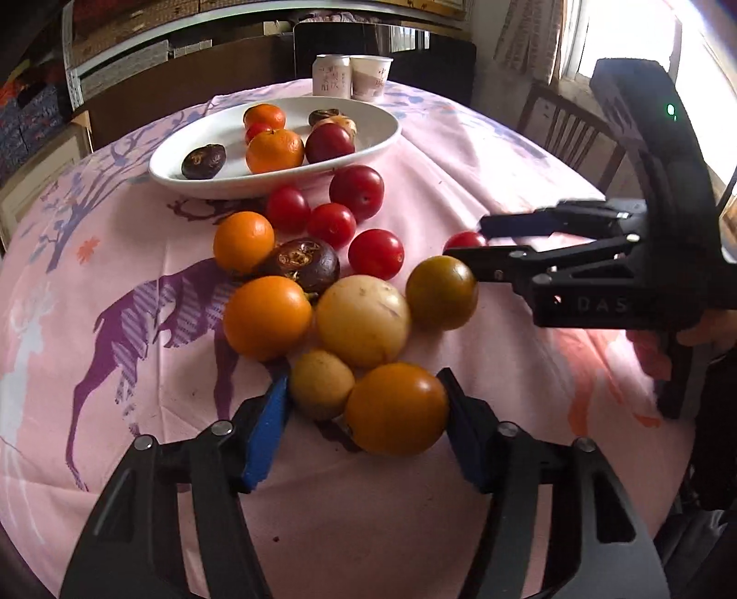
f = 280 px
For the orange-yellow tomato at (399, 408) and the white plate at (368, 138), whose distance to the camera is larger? white plate
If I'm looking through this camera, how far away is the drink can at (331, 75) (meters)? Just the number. 0.331
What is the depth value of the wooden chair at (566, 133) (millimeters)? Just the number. 573
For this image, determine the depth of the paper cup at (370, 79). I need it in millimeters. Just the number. 355
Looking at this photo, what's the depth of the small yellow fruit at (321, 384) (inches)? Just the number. 4.0
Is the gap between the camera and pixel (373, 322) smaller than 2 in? no
